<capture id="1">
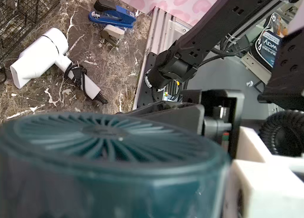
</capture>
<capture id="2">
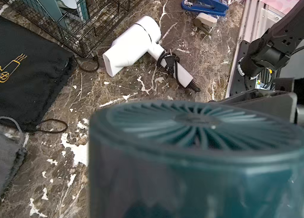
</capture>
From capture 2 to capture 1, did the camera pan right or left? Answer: Right.
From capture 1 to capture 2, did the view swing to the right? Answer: No.
